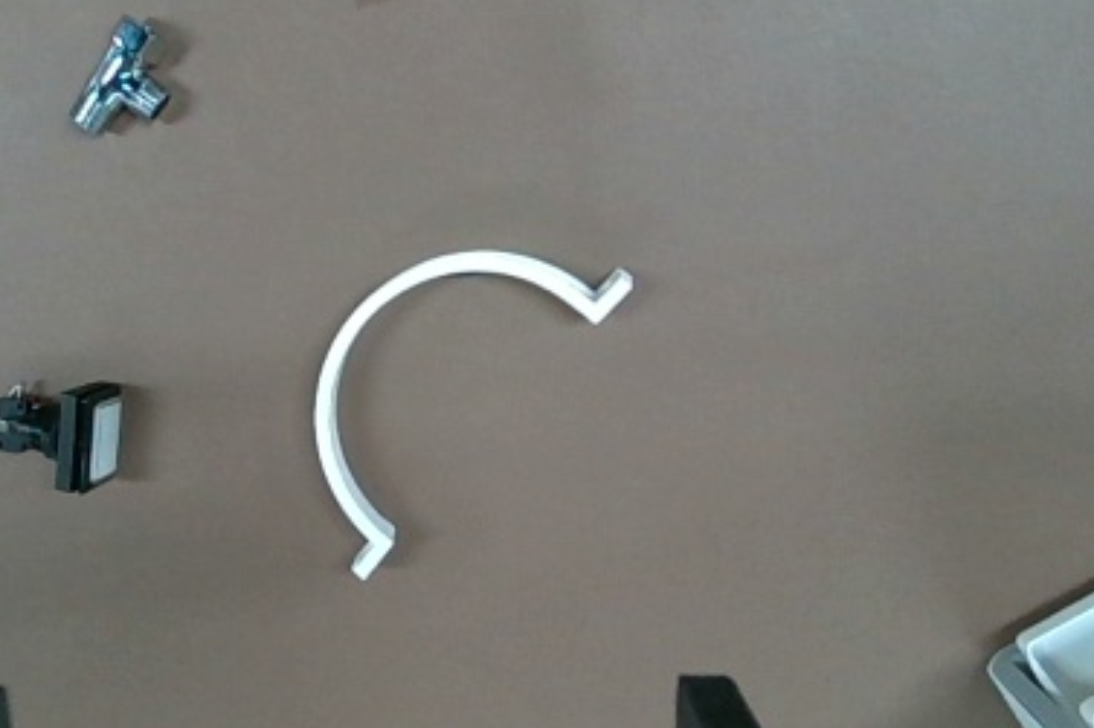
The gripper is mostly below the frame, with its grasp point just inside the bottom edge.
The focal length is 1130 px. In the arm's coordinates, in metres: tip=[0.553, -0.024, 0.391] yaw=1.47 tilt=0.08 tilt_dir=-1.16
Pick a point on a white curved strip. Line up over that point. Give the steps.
White curved strip: pixel (459, 265)
Spot straight below the gripper: (457, 303)
Error right in the picture ≈ 0.002 m
Error up in the picture ≈ 0.019 m
Picture right, in the arm's axes = (cos(yaw), sin(yaw)) = (cos(1.47), sin(1.47)) = (0.101, 0.995)
Picture up, in the arm's axes = (-sin(yaw), cos(yaw)) = (-0.995, 0.101)
Move = error right × picture right + error up × picture up = 0.002 × (0.101, 0.995) + 0.019 × (-0.995, 0.101) = (-0.019, 0.004) m
Goal = tip + move = (0.553, -0.024) + (-0.019, 0.004) = (0.534, -0.020) m
Length of the move = √((-0.019)² + 0.004²) = 0.019 m
Lined up to begin with (within 0.02 m)? 0.019 < 0.02, so yes
